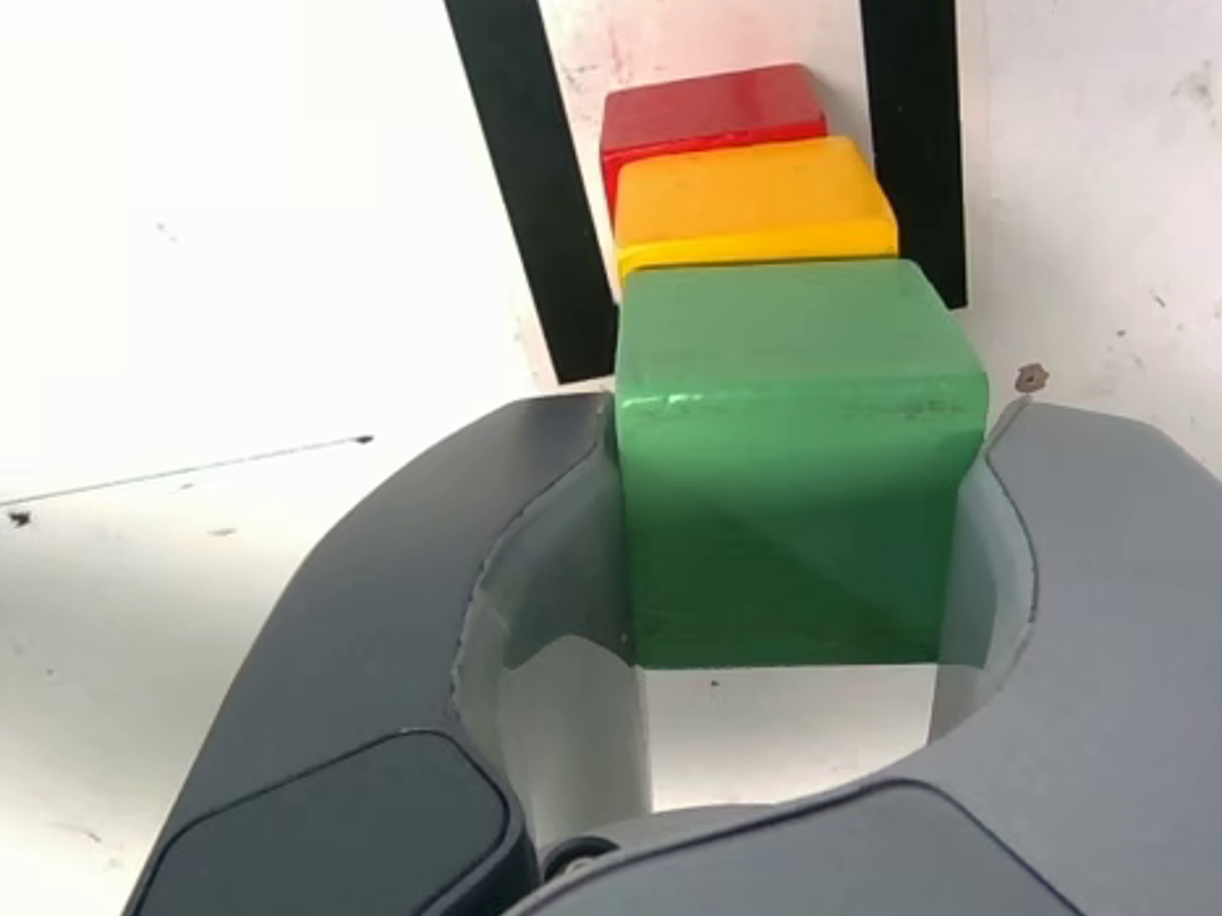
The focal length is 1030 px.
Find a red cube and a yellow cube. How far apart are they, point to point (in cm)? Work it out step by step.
Red cube: at (752, 105), depth ~ 18.6 cm
Yellow cube: at (804, 197), depth ~ 15.2 cm
Gap in the image plane ~ 2.7 cm
Depth gap = 18.6 - 15.2 = 3.4 cm
Total distance = sqrt(gap in the image plane**2 + depth gap**2) = sqrt(2.7**2 + 3.4**2) = 4.3 cm
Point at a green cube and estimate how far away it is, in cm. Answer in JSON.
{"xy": [799, 399], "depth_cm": 10.2}
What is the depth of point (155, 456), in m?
0.263
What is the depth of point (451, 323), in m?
0.239
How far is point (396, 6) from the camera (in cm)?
19.9
